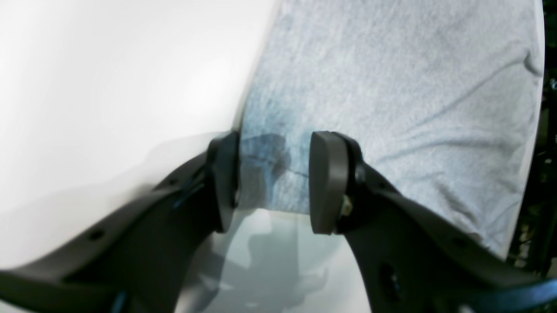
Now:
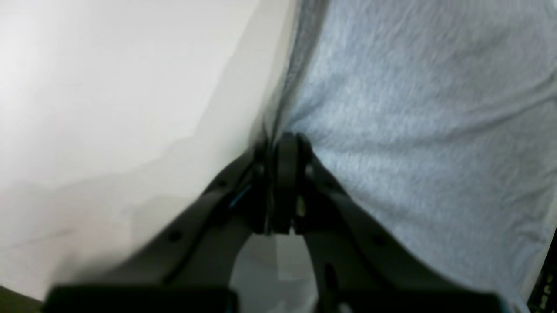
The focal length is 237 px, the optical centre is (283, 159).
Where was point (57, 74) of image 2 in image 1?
out of view
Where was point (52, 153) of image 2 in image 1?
out of view
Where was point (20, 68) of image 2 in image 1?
out of view
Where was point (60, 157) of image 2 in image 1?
out of view
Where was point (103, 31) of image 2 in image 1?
out of view
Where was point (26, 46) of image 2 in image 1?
out of view
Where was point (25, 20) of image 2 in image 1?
out of view
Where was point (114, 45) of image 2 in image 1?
out of view
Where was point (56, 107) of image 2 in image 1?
out of view
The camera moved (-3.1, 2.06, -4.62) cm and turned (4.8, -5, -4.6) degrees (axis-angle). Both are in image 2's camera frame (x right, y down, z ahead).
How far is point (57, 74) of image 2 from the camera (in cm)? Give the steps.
In image 1: out of view, so can't triangulate
Depth ~ 10.2 cm
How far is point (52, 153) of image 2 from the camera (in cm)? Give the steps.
In image 1: out of view, so can't triangulate
Depth ~ 10.7 cm
